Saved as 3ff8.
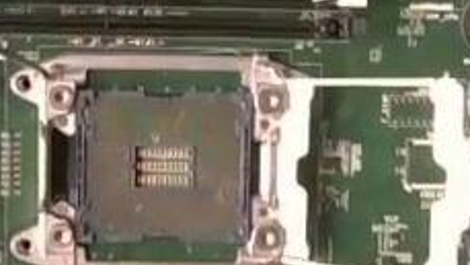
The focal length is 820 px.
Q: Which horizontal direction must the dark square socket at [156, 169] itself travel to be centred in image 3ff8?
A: Right
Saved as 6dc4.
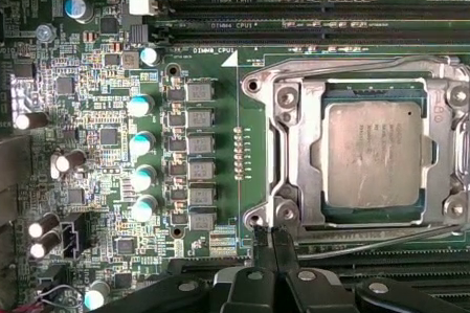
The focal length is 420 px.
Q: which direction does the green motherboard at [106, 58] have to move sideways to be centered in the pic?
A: Right
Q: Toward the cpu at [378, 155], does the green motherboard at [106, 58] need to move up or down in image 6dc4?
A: Down
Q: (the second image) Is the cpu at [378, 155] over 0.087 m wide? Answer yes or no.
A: No
